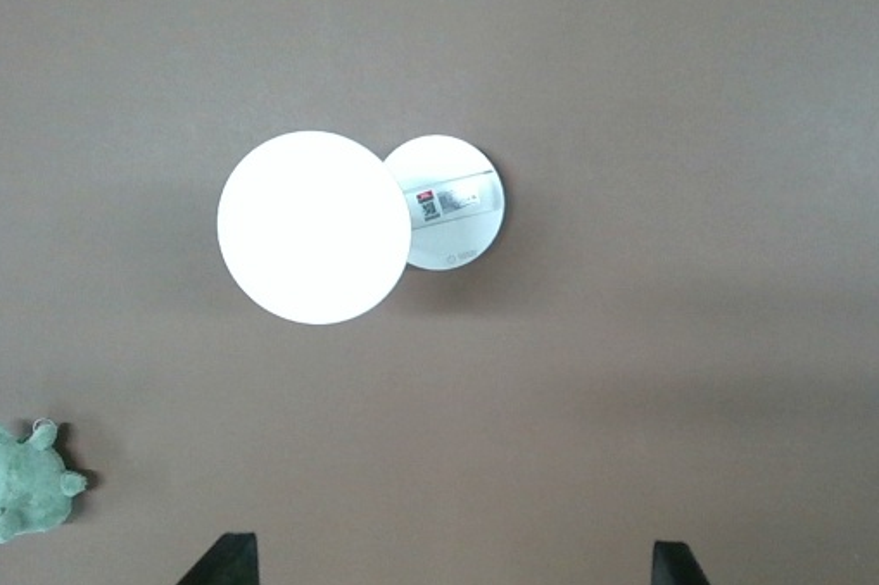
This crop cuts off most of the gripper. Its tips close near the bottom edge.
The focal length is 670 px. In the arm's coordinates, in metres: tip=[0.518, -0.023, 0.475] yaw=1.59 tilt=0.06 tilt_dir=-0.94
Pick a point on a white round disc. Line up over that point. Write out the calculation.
White round disc: at (313, 225)
Where the gripper would land: (511, 331)
Gap right in the picture ≈ -0.112 m
Gap up in the picture ≈ 0.096 m
Picture right, in the arm's axes = (cos(yaw), sin(yaw)) = (cos(1.59), sin(1.59)) = (-0.019, 1.000)
Picture up, in the arm's axes = (-sin(yaw), cos(yaw)) = (-1.000, -0.019)
Move = gap right · picture right + gap up · picture up = -0.112 · (-0.019, 1.000) + 0.096 · (-1.000, -0.019) = (-0.094, -0.114) m
Goal = tip + move = (0.518, -0.023) + (-0.094, -0.114) = (0.424, -0.137) m
Distance to move = √((-0.094)² + (-0.114)²) = 0.148 m
Already lined up (within 0.02 m)? 0.148 ≥ 0.02, so no
